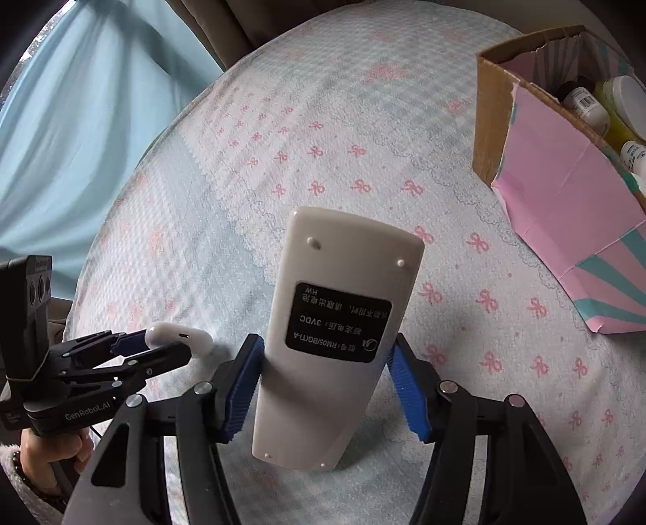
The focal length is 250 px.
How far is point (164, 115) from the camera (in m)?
0.538
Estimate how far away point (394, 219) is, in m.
0.165
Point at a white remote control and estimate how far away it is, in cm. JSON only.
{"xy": [348, 270], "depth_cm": 9.1}
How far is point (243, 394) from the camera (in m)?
0.078
